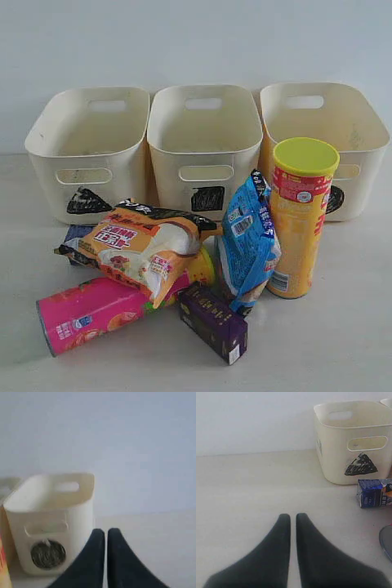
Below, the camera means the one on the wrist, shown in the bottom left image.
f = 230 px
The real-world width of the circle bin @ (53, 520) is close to 16.5 cm.
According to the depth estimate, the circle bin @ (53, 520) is 43.1 cm from the camera.
